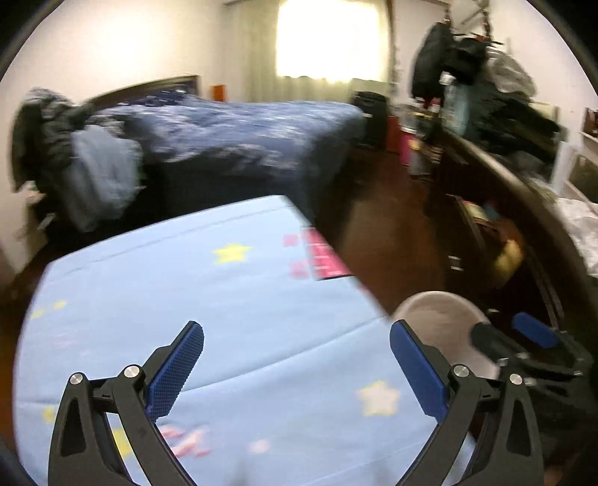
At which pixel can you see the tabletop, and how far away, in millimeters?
(232, 318), 236 millimeters

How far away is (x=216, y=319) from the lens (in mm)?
234

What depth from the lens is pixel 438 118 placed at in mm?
1240

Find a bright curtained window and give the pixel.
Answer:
(331,37)

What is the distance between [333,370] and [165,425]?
0.168 meters

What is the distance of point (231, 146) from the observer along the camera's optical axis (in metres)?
0.609

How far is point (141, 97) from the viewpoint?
143.8cm

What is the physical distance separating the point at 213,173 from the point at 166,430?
26.66 inches

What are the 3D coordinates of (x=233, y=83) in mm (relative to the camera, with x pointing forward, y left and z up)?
(2631, 921, 2626)

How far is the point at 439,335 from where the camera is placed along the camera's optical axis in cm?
39.9

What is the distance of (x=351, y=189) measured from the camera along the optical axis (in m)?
1.625

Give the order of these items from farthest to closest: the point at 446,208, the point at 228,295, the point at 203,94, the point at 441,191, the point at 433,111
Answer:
the point at 203,94 → the point at 433,111 → the point at 441,191 → the point at 446,208 → the point at 228,295

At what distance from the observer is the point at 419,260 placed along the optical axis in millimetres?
1051

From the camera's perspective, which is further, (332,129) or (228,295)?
(332,129)

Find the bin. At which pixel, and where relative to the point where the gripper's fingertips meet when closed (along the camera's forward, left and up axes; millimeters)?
(437,318), offset (253, -287, -88)

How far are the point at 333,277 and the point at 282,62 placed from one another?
3.403 meters

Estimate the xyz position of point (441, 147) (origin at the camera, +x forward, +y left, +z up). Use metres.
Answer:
(1.095, -0.922, 0.690)

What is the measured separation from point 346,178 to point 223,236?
1.657 m

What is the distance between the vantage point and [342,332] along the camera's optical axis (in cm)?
22.3

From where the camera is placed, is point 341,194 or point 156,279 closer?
point 156,279
